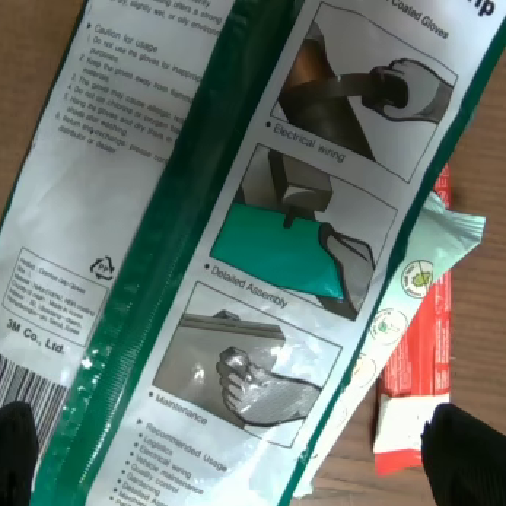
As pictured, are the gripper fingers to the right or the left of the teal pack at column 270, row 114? left
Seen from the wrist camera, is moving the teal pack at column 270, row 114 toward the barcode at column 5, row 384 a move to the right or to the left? left
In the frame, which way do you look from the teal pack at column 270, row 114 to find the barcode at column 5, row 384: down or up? down
